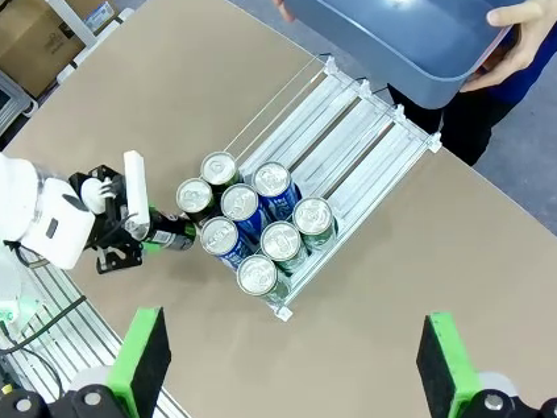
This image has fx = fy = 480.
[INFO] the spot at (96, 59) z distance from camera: 92cm.
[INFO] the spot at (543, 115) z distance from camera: 163cm.
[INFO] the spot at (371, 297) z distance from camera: 70cm.
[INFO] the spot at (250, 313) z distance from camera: 73cm.
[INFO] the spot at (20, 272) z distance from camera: 96cm.
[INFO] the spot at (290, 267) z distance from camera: 65cm.
